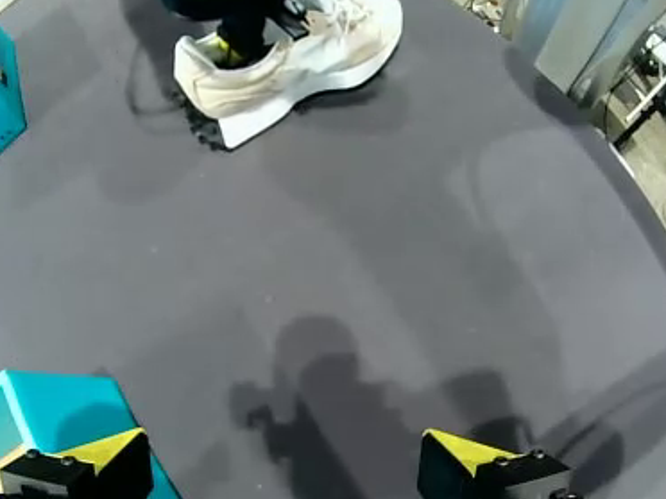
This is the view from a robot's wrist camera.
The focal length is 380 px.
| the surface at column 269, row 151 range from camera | 37.7 cm |
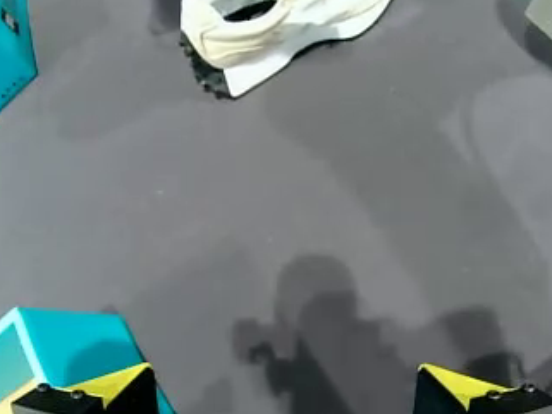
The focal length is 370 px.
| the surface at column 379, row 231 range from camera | 32.1 cm |
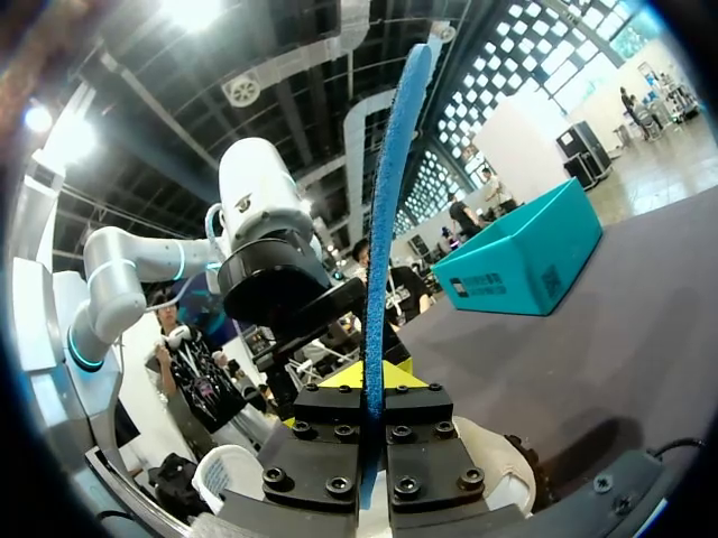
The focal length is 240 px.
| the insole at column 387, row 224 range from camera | 7.2 cm |
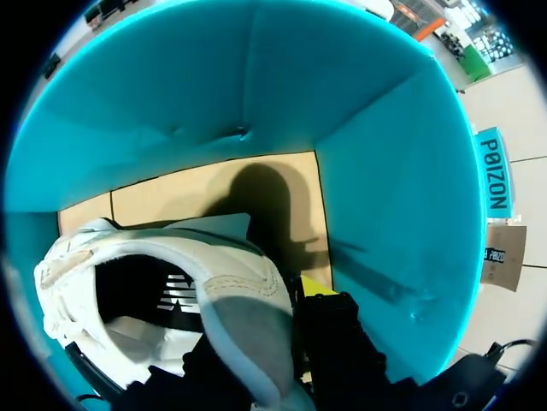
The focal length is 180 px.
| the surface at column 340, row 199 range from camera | 13.3 cm |
